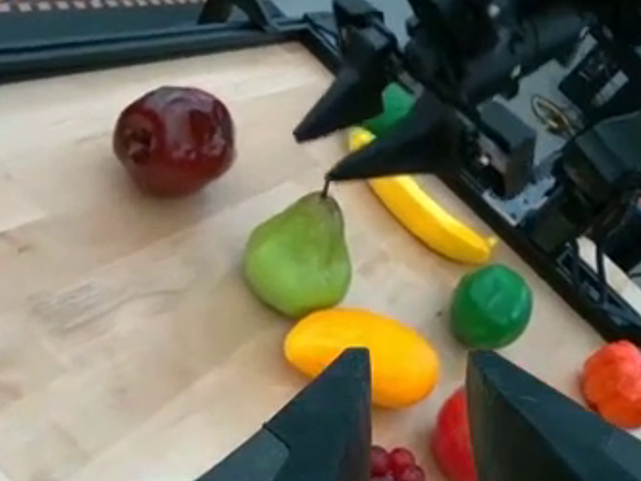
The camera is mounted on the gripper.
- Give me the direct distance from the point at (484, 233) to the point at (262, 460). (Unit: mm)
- 634 mm
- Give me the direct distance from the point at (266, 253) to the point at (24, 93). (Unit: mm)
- 210 mm
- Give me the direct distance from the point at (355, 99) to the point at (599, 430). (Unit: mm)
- 357 mm
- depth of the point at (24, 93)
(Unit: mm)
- 458 mm
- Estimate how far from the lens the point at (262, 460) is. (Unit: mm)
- 65 mm
